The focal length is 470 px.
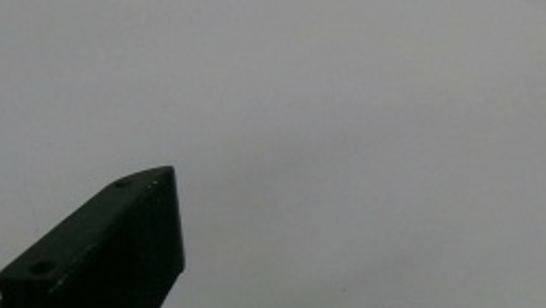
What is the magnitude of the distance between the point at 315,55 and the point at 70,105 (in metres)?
0.12

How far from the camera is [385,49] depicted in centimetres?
25.2

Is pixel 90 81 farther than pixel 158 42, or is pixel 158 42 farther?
pixel 158 42

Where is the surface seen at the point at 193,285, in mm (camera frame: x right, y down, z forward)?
(-26, 44, 162)

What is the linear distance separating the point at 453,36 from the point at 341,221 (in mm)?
149

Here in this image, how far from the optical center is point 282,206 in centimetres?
18.4

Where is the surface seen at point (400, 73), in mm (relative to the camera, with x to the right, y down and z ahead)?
(67, -42, 239)

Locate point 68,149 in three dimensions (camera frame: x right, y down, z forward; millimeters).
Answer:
(-81, -2, 202)

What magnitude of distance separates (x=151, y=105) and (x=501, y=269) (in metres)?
0.16

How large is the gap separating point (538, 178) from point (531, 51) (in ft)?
0.33

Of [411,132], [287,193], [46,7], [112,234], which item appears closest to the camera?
[112,234]

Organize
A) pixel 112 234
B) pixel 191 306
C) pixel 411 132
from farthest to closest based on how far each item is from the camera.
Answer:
pixel 411 132 > pixel 191 306 > pixel 112 234

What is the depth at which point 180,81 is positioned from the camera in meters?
0.23

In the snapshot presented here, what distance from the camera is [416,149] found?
20.4 cm

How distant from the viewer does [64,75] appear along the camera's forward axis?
231 mm

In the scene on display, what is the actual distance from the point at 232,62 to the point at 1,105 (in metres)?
0.10

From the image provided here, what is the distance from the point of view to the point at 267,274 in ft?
0.54

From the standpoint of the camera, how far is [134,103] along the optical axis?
0.22 metres

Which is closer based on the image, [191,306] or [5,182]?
[191,306]

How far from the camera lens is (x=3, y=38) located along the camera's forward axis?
0.814ft

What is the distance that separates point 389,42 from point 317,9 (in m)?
0.05

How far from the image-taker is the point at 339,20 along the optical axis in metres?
0.27
